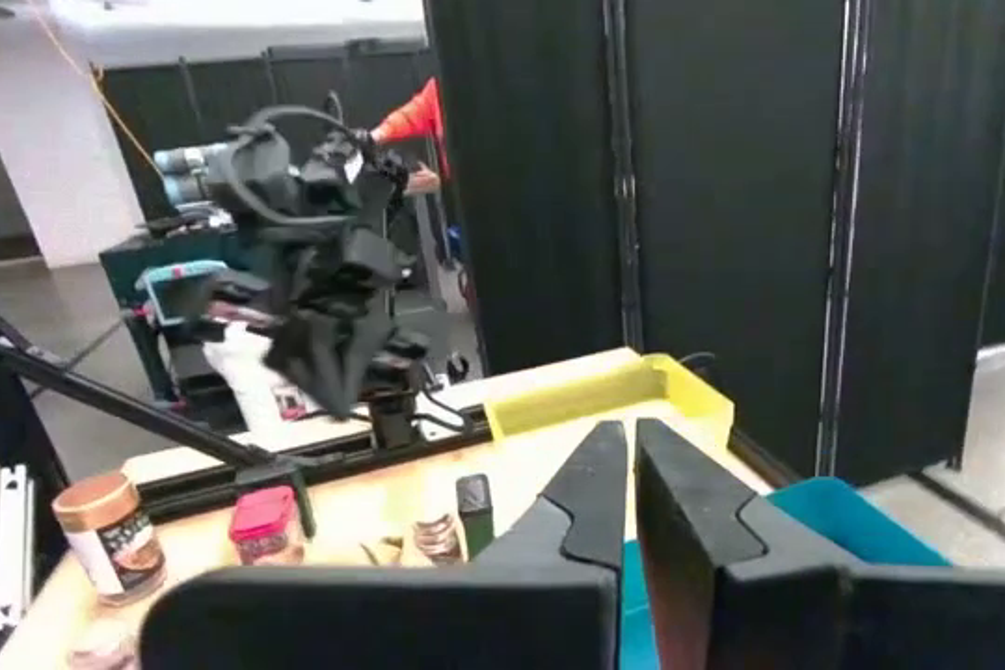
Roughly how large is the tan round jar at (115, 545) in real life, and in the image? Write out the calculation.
Actual span ≈ 12.2 cm
Opposite edges: (84, 478), (140, 596)
Span in pixels = √((140 - 84)² + (596 - 478)²) = 131 px
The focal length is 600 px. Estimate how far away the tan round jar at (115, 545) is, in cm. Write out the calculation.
Depth = focal length × actual span / span in pixels = 600 × 12.2 / 131 = 55.9 cm
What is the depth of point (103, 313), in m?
3.93
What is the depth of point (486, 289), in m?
1.61
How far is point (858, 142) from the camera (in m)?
1.44
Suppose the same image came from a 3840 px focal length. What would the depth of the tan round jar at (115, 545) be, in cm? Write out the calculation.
Depth = focal length × actual span / span in pixels = 3840 × 12.2 / 131 = 357.6 cm
